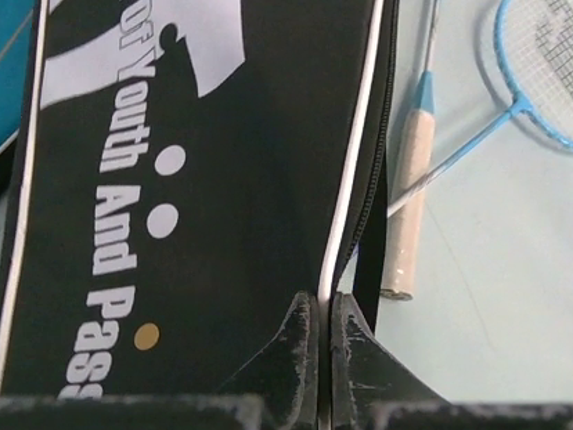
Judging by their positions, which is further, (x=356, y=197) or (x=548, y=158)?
(x=548, y=158)

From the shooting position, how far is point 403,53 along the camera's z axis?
49.0 cm

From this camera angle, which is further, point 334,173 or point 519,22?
point 519,22

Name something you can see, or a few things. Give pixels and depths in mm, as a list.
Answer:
- black cover (193, 183): 191 mm

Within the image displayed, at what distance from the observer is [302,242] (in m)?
0.160

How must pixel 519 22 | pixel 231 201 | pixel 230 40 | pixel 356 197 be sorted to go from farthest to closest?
pixel 519 22 > pixel 230 40 > pixel 231 201 > pixel 356 197

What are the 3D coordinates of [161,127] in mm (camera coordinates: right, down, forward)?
(-46, -32, 207)

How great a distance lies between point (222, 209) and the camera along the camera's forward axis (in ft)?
0.595

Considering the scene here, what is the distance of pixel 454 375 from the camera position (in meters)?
0.406

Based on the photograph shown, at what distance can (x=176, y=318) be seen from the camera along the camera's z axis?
0.571 feet

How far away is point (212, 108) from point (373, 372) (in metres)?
0.134

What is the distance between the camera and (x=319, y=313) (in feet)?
0.415

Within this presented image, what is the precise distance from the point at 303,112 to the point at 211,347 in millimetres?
81

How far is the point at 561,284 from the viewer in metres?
0.461

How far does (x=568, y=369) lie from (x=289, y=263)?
0.385 metres

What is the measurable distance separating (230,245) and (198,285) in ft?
0.053

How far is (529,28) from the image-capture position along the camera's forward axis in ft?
1.741

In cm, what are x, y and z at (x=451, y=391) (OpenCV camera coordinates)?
(12.8, 13.7, 40.2)
